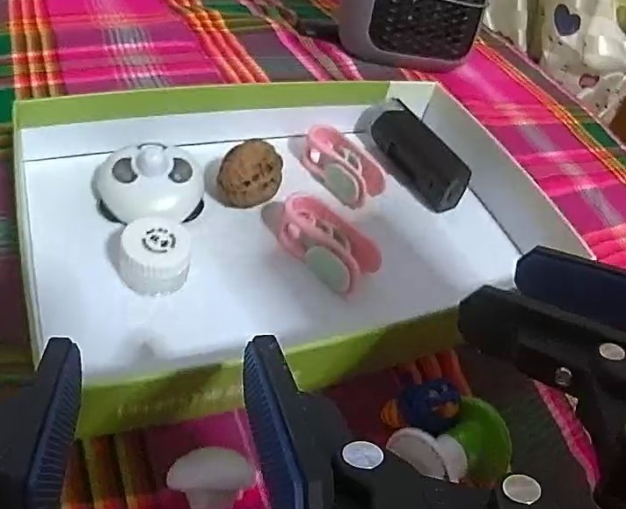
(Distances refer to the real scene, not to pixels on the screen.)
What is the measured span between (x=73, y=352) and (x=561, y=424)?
20.3cm

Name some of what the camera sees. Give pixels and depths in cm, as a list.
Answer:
- brown walnut (250, 173): 22.8 cm
- white panda-faced dome (149, 180): 21.4 cm
- small white cap (155, 257): 18.8 cm
- black block (421, 158): 27.5 cm
- tray (478, 145): 29.2 cm

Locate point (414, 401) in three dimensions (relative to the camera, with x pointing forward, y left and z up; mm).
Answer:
(177, -36, -49)

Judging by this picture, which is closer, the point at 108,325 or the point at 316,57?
the point at 108,325

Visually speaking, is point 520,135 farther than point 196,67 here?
Yes

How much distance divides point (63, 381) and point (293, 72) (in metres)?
0.30

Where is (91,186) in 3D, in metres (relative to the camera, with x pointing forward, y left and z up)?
(0.228, 0.099, 0.030)

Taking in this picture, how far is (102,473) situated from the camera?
0.15 meters

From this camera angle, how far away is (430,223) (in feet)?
0.90

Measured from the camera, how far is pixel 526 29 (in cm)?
77.7

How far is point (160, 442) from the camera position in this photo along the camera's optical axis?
0.536 ft

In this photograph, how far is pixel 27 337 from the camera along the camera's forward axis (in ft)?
0.56

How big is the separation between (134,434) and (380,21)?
12.21 inches

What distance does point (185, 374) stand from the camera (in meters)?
0.14

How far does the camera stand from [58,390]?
0.09 meters

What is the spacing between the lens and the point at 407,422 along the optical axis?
17.7 centimetres

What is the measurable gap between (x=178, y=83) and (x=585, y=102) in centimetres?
81.2

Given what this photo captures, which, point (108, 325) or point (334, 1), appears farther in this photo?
point (334, 1)
